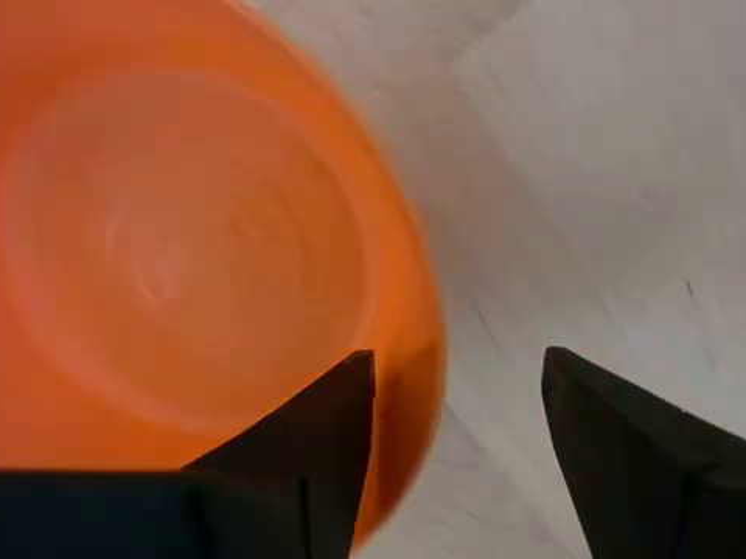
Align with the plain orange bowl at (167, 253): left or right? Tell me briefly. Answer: Hmm, left.
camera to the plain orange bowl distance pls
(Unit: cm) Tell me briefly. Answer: Roughly 12.3 centimetres from the viewpoint.
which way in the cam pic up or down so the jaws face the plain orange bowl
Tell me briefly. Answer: Up, toward the plain orange bowl.
